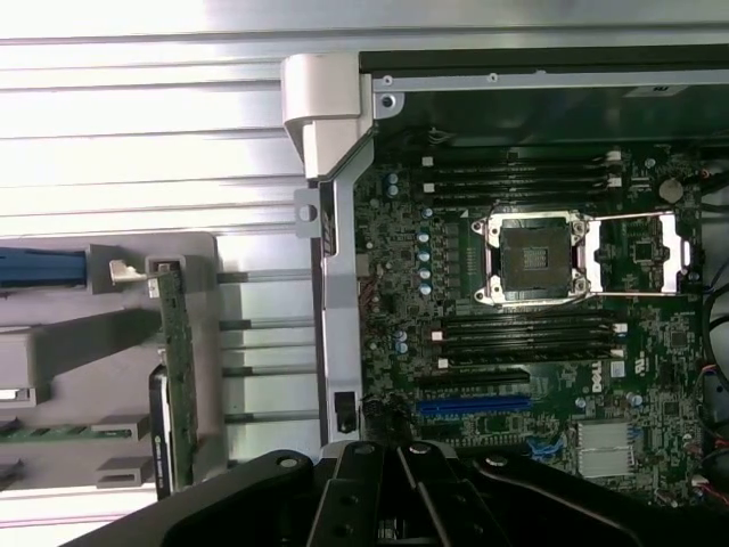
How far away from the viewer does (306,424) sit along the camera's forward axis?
1.249 feet

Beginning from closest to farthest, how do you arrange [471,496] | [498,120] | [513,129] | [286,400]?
[471,496] < [498,120] < [513,129] < [286,400]

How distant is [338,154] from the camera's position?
0.211m

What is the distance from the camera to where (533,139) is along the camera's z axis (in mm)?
345

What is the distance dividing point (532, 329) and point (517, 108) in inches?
7.23

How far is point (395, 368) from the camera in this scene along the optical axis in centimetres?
36.4

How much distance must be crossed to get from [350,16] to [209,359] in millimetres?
308

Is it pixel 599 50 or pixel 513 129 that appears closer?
pixel 599 50

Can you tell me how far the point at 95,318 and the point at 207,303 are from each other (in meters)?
0.086

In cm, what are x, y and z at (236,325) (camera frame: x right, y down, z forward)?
(-10.7, 3.9, 37.8)

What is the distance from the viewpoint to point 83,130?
0.369 m

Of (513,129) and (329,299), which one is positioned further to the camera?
(513,129)

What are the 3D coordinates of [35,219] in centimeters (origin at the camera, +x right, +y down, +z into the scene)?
(-27.4, -5.0, 37.1)

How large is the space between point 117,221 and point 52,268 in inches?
3.42

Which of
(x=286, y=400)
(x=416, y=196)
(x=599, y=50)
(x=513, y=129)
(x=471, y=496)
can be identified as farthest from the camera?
(x=286, y=400)

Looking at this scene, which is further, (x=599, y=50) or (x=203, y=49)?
(x=203, y=49)

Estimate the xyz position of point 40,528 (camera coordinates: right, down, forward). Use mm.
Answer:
(-275, 212, 378)

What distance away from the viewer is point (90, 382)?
0.369 m

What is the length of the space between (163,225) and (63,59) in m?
0.159

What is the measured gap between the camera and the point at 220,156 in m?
0.372

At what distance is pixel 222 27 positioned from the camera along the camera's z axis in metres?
0.368

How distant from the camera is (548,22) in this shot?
0.369 m

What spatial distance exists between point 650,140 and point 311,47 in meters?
0.288
